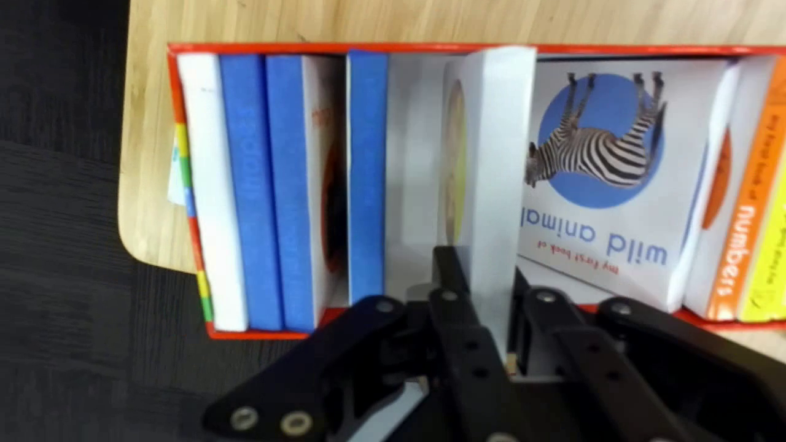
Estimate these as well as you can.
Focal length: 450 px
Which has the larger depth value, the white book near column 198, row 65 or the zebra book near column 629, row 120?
zebra book
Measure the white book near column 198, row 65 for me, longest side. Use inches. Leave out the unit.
4
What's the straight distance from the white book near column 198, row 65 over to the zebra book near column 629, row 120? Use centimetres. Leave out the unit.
16
